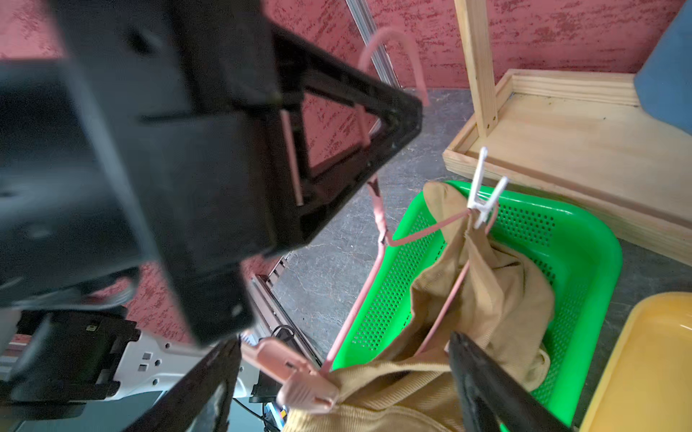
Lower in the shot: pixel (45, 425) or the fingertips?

pixel (45, 425)

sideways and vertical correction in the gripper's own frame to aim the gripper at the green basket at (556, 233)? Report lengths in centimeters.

30.6 cm to the right, 9.4 cm down

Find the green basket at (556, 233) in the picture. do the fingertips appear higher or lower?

lower

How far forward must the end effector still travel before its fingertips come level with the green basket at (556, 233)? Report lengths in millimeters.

about 238 mm

